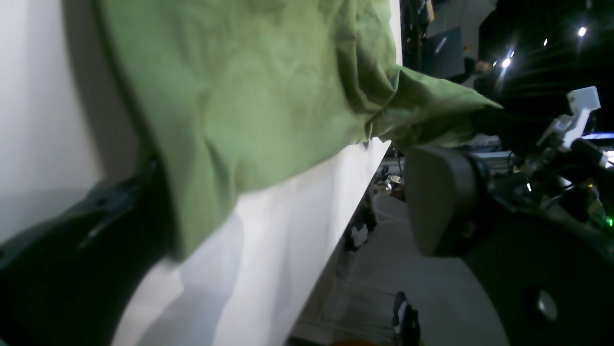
Tell me how far into the scene point (13, 24) sits, measured from the camera. Report lengths in millimetres. Just the number.
=> 60
Where along the depth axis is point (12, 90), counting from the camera, in millimetres? Just the number.
=> 61
